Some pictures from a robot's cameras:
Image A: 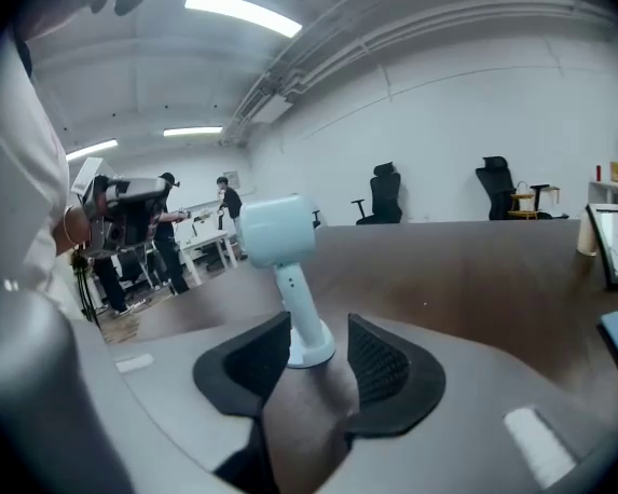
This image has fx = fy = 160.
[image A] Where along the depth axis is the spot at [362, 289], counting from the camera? 0.9 ft, roughly.
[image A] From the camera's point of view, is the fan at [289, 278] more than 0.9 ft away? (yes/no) No.
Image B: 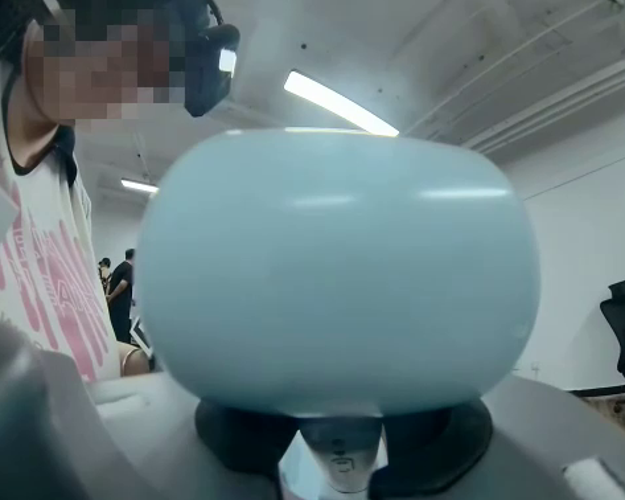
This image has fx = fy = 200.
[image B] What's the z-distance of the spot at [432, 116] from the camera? 6.9 ft from the camera.
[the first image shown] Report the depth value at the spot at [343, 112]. It's about 7.1 ft away.
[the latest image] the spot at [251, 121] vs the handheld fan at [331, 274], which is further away The spot at [251, 121] is more distant.
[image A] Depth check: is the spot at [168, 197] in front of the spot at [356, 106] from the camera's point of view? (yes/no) No.
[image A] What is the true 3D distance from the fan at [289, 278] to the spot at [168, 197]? My estimate is 16.5 ft.
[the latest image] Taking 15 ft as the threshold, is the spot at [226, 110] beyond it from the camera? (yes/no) No.
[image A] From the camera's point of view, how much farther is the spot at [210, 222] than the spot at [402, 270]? The spot at [210, 222] is farther by 5.3 ft.
